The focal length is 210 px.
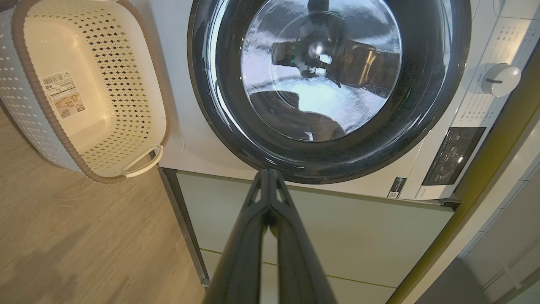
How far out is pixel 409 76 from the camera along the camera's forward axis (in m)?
0.361

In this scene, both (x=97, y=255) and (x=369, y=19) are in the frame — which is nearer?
(x=369, y=19)

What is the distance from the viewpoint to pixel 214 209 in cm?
68.1

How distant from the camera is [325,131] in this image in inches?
17.90

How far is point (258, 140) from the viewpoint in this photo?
462 mm

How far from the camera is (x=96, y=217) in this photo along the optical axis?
0.472 m

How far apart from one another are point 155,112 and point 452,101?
610 millimetres

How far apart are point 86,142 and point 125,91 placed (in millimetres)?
135

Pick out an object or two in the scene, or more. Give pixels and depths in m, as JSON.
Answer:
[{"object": "door", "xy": [320, 76], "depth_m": 0.415}, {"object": "basket", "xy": [101, 106], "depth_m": 0.454}]

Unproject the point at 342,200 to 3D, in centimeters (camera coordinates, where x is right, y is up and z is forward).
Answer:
(19.0, -14.1, 53.7)

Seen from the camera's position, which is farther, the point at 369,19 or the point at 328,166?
the point at 328,166

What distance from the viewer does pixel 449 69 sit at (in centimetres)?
32.6

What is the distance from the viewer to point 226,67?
411 mm

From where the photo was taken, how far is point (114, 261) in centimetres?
53.2

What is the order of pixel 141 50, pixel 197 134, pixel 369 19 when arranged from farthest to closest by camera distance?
1. pixel 197 134
2. pixel 141 50
3. pixel 369 19

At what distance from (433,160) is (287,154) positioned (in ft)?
1.027

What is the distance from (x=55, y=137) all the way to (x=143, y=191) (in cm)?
37.3

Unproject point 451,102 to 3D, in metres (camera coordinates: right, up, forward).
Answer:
(0.337, 0.082, 0.371)
